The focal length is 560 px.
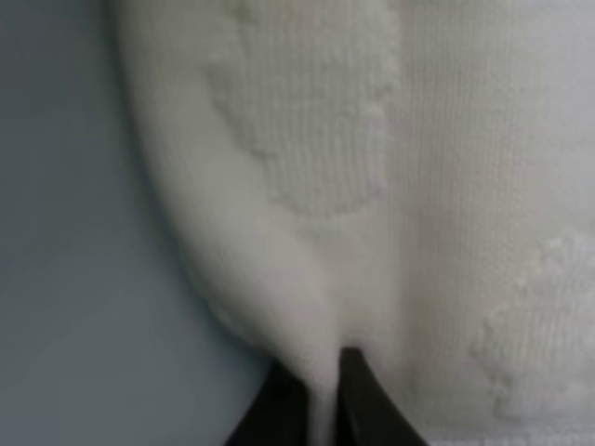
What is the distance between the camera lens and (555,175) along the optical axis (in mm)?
102

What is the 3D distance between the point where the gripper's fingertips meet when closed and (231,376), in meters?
0.017

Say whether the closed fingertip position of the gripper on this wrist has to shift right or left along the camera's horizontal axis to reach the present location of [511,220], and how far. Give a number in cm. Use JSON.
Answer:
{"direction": "right", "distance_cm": 3.6}

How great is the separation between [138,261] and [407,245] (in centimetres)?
5.2

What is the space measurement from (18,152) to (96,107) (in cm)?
1.9

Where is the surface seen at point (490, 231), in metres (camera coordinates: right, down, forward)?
(0.034, 0.001, 0.103)

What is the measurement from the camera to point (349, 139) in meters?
0.100

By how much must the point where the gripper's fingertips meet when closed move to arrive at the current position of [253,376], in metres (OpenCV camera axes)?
(-0.013, 0.002, 0.001)

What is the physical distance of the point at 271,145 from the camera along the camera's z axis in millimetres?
101

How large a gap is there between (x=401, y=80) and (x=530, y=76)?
0.87 inches

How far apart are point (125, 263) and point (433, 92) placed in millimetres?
66

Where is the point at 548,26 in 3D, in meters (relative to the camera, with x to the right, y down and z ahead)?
(0.041, -0.033, 0.095)

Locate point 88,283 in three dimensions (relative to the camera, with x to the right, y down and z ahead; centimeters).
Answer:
(-4.3, 1.2, 11.5)

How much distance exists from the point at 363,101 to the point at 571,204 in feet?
0.140

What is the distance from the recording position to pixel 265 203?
0.342 ft

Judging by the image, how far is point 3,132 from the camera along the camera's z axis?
10.7 centimetres

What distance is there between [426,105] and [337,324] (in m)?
0.044

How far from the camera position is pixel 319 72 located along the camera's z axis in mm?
97

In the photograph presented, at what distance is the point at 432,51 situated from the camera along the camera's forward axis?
96 millimetres

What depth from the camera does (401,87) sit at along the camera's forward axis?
0.098m

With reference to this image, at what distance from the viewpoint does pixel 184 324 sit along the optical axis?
116mm
